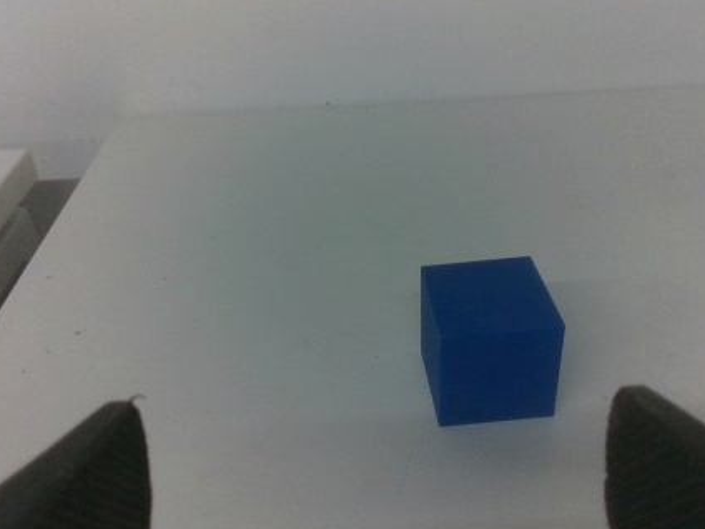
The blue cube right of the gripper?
Yes.

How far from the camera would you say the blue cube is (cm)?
~29.0 centimetres.

